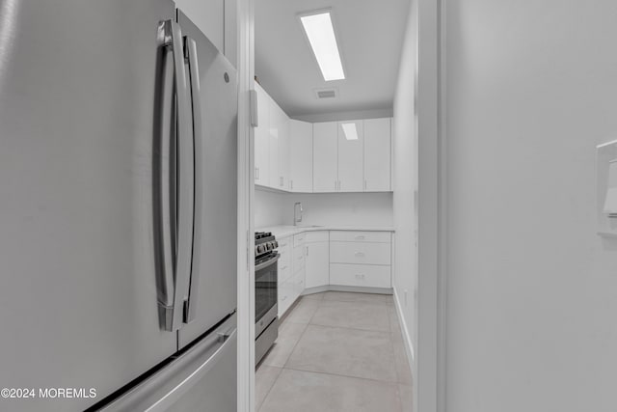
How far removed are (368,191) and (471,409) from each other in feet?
12.2

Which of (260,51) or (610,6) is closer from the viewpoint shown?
(610,6)

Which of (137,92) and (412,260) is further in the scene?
(412,260)

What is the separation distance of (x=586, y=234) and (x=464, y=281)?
571 mm

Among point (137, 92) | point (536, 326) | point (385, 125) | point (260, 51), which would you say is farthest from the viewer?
point (385, 125)

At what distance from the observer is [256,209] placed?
380cm

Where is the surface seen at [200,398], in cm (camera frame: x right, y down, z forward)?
(-34, 61, 90)

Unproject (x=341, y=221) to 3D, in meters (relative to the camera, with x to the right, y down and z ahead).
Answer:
(0.56, 0.26, 4.80)

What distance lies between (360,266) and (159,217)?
364 centimetres

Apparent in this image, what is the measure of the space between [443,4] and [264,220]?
334cm

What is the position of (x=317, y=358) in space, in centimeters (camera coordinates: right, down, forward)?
(7, 122, 228)

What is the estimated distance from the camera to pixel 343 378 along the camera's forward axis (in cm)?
201

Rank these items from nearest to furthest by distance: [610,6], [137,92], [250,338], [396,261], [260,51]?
1. [610,6]
2. [137,92]
3. [250,338]
4. [260,51]
5. [396,261]

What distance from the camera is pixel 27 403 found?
17.9 inches

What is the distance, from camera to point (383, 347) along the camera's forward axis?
2455 millimetres

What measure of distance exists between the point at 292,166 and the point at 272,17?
2.17 metres

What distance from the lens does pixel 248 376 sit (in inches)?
55.2

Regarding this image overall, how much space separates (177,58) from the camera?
77 cm

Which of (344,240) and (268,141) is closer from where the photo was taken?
(268,141)

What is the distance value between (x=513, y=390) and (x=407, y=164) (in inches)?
84.6

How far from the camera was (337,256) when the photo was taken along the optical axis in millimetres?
4172

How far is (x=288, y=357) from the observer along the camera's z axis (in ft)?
7.57

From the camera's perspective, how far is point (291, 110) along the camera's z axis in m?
4.71
